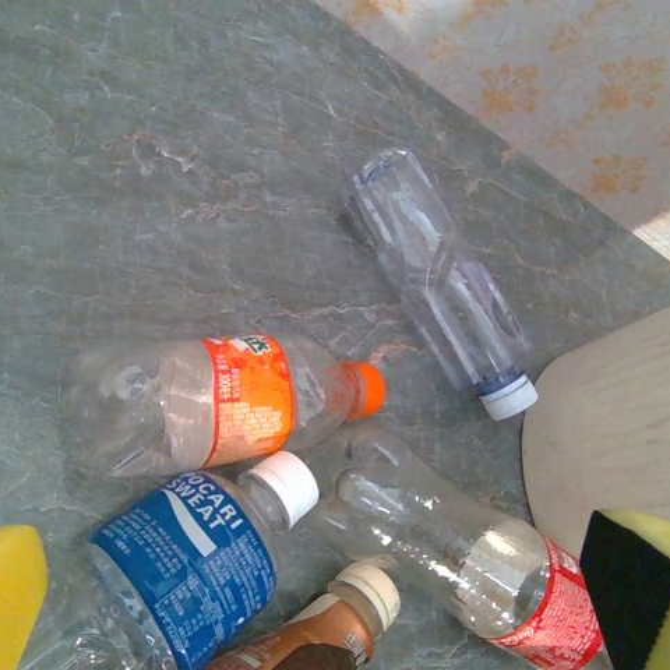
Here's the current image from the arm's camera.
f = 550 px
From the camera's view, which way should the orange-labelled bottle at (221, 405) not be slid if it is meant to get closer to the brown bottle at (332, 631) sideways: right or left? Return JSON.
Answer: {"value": "left"}
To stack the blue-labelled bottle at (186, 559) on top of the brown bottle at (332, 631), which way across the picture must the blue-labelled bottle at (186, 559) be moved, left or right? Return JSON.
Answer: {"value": "right"}
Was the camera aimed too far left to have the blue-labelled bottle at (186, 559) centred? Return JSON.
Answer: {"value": "no"}
